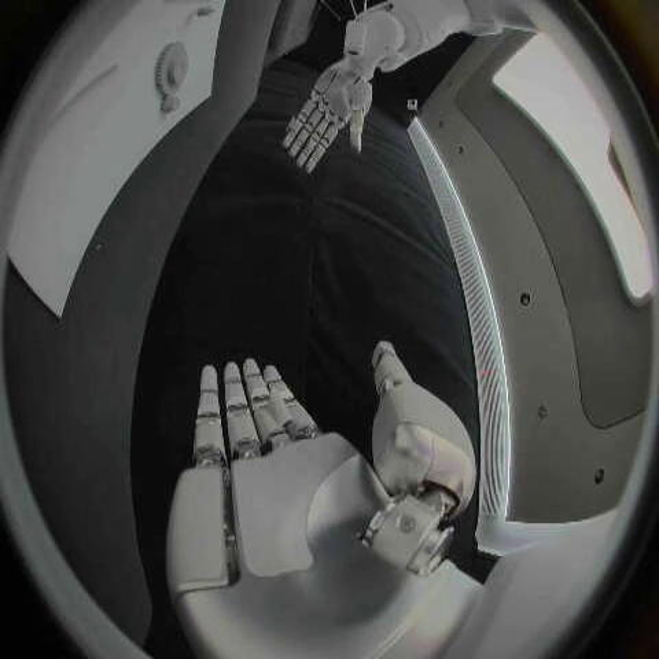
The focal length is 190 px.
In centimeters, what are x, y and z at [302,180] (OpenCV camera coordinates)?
(-11.3, -62.1, 84.7)

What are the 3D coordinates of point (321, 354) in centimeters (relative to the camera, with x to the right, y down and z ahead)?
(-0.9, 7.9, 69.6)

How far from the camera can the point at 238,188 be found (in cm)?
64.0

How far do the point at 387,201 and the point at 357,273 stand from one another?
2.214 feet

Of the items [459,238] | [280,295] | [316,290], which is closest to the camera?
[280,295]

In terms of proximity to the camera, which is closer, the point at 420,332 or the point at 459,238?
the point at 420,332

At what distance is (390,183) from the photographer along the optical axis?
1273 mm

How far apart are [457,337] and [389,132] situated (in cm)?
204.0

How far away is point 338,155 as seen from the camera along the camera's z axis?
1111mm

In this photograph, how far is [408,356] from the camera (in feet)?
2.844

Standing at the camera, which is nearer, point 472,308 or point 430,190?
point 472,308

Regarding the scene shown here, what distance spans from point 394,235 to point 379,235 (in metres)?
0.141

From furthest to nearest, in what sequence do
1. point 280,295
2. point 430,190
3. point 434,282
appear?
1. point 430,190
2. point 434,282
3. point 280,295

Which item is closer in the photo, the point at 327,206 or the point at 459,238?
the point at 327,206

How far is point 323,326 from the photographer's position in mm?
728

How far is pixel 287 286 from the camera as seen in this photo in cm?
66.3

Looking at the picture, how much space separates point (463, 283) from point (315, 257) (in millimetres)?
1312

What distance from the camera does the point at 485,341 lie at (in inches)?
42.58

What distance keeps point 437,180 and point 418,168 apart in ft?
0.810

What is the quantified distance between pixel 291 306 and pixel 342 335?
23.3 centimetres

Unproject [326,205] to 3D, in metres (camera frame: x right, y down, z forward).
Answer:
(0.009, -0.536, 0.918)

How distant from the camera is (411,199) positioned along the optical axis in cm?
133.1

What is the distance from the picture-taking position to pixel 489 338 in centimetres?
105.8
